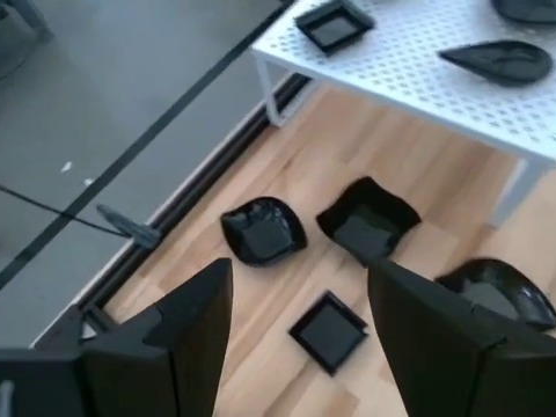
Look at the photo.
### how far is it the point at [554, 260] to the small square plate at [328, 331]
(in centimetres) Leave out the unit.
24.6

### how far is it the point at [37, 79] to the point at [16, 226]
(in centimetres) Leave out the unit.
95.0

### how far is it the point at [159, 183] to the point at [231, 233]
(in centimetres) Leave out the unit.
120.9

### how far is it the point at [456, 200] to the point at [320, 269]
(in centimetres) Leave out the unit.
17.8

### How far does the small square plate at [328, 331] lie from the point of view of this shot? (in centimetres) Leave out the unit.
37.7

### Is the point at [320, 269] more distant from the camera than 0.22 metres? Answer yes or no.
Yes.

